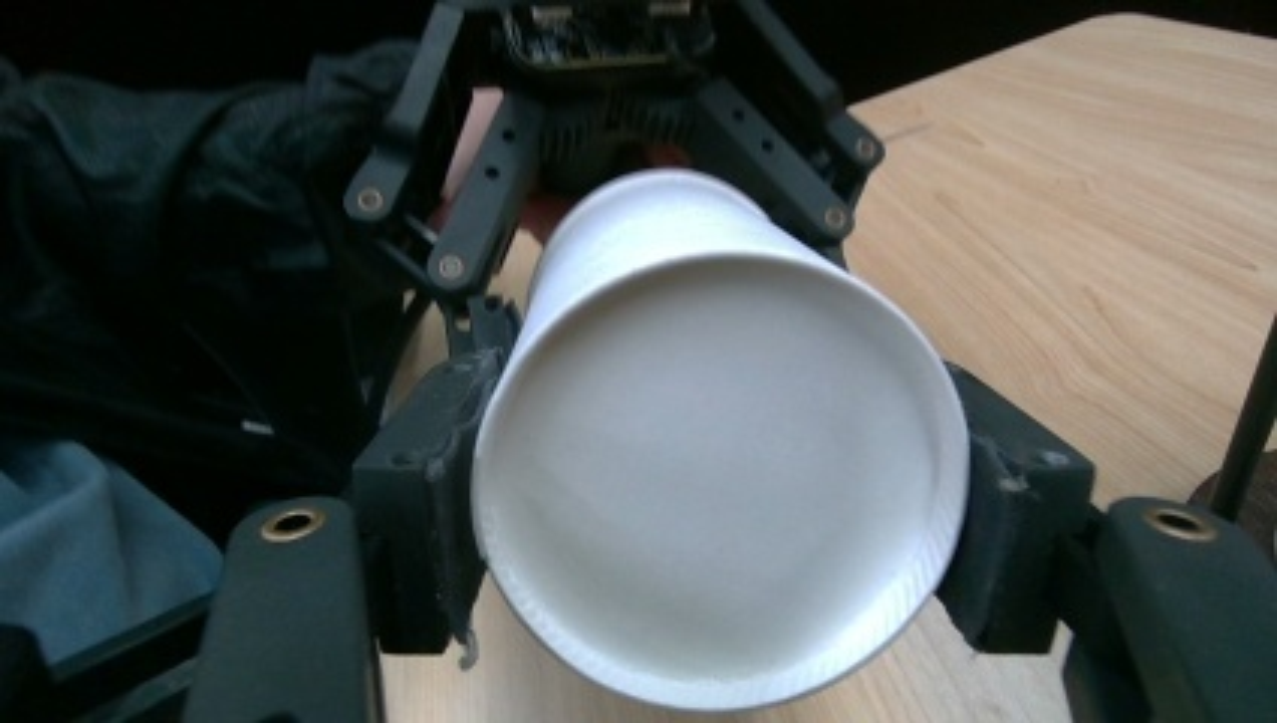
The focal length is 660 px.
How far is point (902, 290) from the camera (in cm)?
33.5
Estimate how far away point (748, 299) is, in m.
0.070
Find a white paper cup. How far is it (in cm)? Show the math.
Position in the image: (721, 492)
Endpoints: (565, 657), (845, 272)
Span in the image = √((845 - 565)² + (657 - 272)²) = 476 px
Real span ≈ 5.3 cm
Depth = focal length × real span / span in the image = 660 × 5.3 / 476 = 7.3 cm
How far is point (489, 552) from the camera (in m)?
0.075
